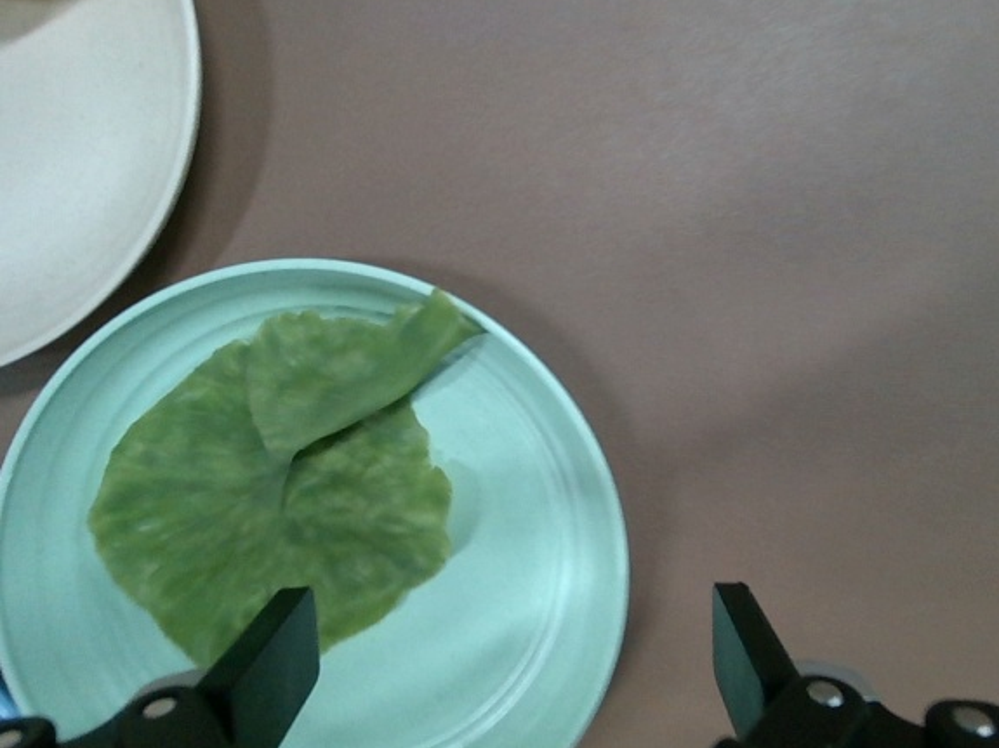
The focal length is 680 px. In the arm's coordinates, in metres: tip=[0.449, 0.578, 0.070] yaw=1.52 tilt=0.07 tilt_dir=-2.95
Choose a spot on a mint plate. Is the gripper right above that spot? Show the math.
Mint plate: at (541, 538)
Where the gripper would land: (528, 524)
Gap right in the picture ≈ 0.004 m
Gap up in the picture ≈ -0.005 m
Picture right, in the arm's axes = (cos(yaw), sin(yaw)) = (cos(1.52), sin(1.52)) = (0.051, 0.999)
Picture up, in the arm's axes = (-sin(yaw), cos(yaw)) = (-0.999, 0.051)
Move = gap right × picture right + gap up × picture up = 0.004 × (0.051, 0.999) + (-0.005) × (-0.999, 0.051) = (0.005, 0.004) m
Target = tip + move = (0.449, 0.578) + (0.005, 0.004) = (0.454, 0.582) m
Length of the move = √(0.005² + 0.004²) = 0.006 m
Lined up (within 0.02 m)? 0.006 < 0.02, so yes
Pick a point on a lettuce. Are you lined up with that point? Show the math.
Lettuce: at (278, 476)
Where the gripper would land: (528, 524)
Gap right in the picture ≈ -0.077 m
Gap up in the picture ≈ 0.019 m
Picture right, in the arm's axes = (cos(yaw), sin(yaw)) = (cos(1.52), sin(1.52)) = (0.051, 0.999)
Picture up, in the arm's axes = (-sin(yaw), cos(yaw)) = (-0.999, 0.051)
Move = gap right × picture right + gap up × picture up = -0.077 × (0.051, 0.999) + 0.019 × (-0.999, 0.051) = (-0.023, -0.076) m
Target = tip + move = (0.449, 0.578) + (-0.023, -0.076) = (0.426, 0.502) m
Length of the move = √((-0.023)² + (-0.076)²) = 0.079 m
Lined up (within 0.02 m)? 0.079 ≥ 0.02, so no
